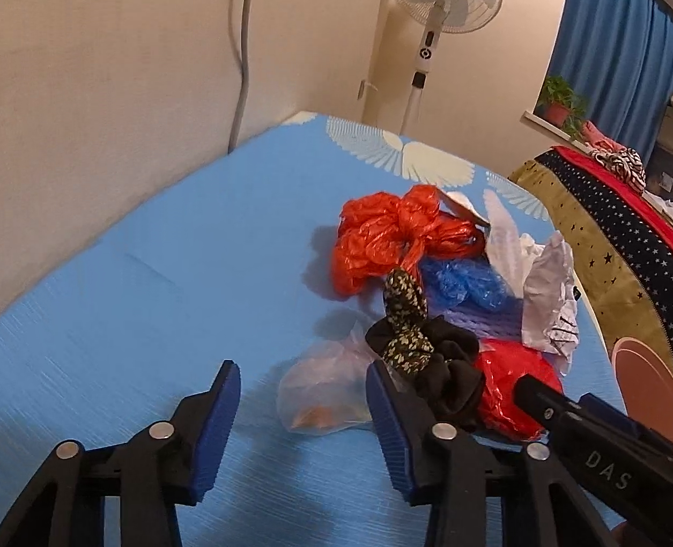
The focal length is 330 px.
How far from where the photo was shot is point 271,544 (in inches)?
3.95

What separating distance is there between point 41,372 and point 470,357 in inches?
9.48

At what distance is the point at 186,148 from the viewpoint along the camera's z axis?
28.8 cm

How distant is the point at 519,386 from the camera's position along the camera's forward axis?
14.8 cm

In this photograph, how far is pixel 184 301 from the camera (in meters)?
0.184

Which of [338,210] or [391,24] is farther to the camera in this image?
[391,24]

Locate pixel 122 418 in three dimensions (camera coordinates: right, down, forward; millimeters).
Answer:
(-99, 68, 120)

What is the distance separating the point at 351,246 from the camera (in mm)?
216

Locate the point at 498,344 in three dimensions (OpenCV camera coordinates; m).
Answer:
(0.106, 0.044, 0.192)

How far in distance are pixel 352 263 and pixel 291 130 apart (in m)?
0.348

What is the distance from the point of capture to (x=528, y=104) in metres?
1.243

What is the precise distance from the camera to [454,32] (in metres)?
0.976

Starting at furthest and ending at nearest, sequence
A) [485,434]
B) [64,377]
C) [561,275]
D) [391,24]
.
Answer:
[391,24]
[561,275]
[485,434]
[64,377]

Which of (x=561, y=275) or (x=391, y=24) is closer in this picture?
(x=561, y=275)

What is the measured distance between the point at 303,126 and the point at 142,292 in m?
0.421

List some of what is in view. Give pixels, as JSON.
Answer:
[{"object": "clear bag", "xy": [329, 391]}]

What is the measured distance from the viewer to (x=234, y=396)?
10.4 centimetres

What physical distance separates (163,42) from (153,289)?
19.7 cm
